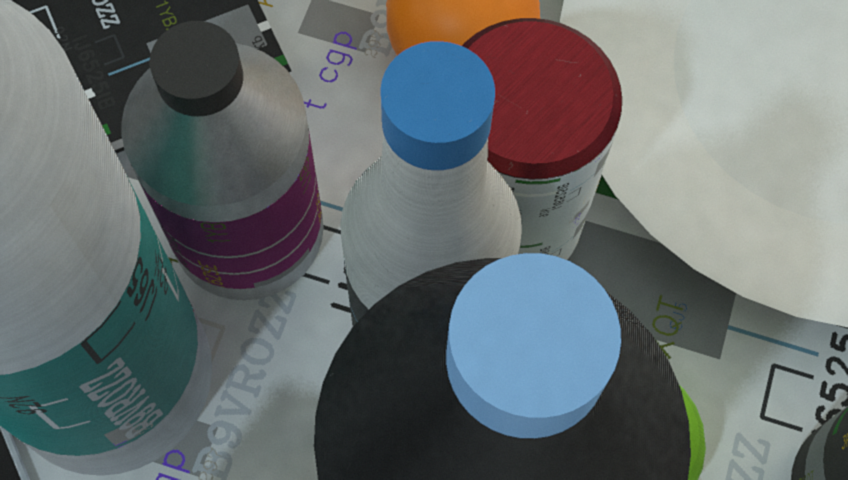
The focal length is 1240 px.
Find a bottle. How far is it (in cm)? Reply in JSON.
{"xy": [501, 382], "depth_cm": 21.3}
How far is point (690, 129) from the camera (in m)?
0.575
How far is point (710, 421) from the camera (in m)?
0.528
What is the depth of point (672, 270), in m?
0.553
